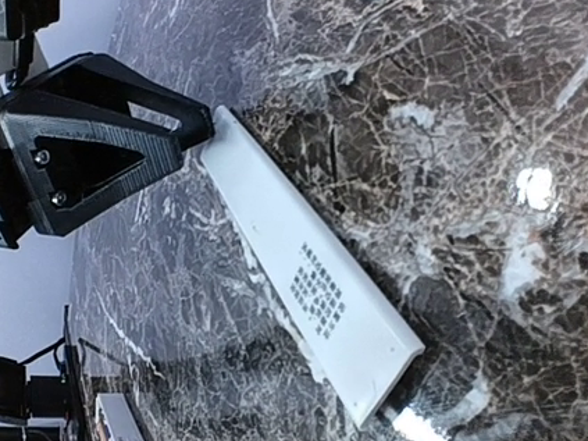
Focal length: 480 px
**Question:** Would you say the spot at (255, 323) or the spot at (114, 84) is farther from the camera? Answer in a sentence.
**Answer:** Of the pair the spot at (255, 323) and the spot at (114, 84), the one farther out is the spot at (114, 84).

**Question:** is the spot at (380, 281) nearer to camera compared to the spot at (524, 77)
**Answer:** No.

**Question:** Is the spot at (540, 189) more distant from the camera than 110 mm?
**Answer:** No.

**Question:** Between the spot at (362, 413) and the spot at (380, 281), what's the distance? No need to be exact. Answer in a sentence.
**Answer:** The actual distance between the spot at (362, 413) and the spot at (380, 281) is close to 32 mm.

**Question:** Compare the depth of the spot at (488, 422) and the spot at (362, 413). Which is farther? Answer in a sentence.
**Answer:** As for the spot at (488, 422) and the spot at (362, 413), the farther away is the spot at (362, 413).

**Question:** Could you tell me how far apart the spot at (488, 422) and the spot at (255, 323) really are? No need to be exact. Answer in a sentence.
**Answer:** The 3D distance between the spot at (488, 422) and the spot at (255, 323) comes to 99 mm.

